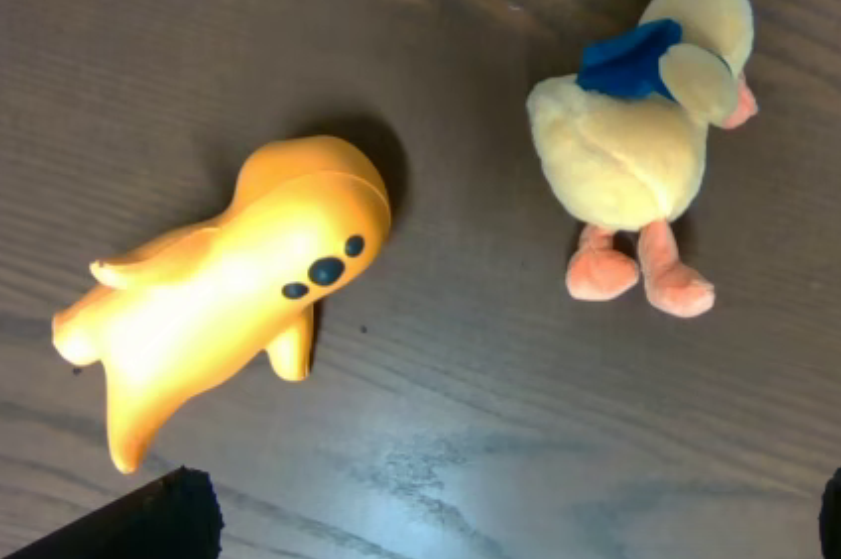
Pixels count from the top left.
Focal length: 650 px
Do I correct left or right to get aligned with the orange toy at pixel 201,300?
left
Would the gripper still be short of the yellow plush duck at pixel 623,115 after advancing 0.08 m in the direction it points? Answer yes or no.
Yes
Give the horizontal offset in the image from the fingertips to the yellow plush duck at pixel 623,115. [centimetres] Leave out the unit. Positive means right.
4.2
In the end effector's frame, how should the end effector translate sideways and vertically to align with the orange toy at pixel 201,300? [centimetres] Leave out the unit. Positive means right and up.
(-11.5, -4.0)
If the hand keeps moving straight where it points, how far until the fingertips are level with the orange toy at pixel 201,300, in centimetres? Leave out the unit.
14.0
